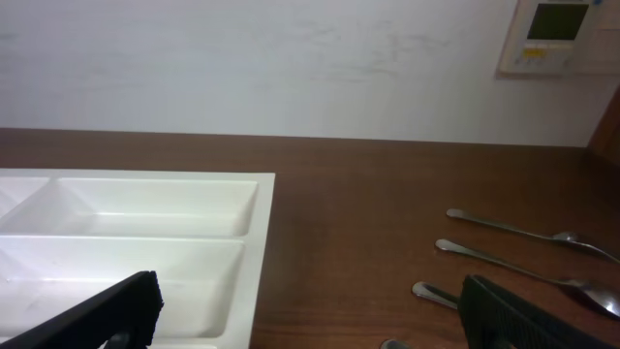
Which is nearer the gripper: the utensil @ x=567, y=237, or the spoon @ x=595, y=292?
the spoon

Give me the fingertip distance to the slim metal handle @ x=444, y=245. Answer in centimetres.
30.8 cm

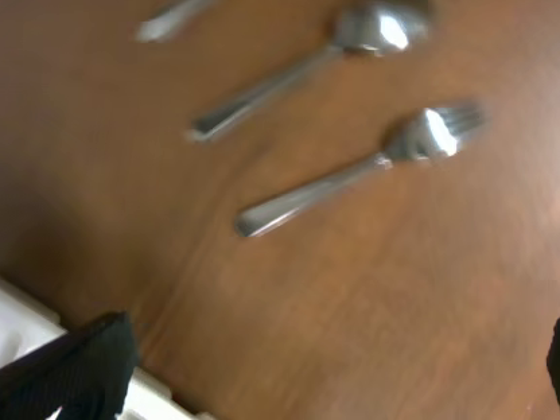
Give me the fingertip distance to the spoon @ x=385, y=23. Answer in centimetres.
24.4 cm

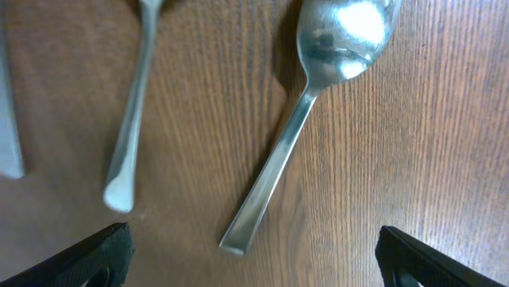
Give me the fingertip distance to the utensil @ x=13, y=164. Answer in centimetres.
16.5 cm

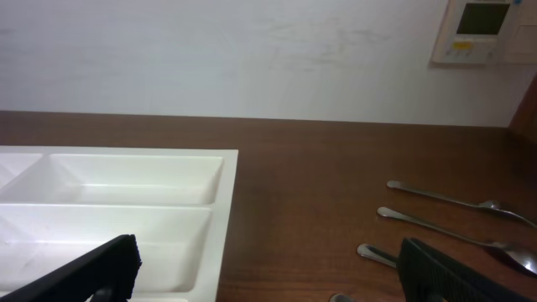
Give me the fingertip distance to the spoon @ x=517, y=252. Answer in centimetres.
35.5 cm

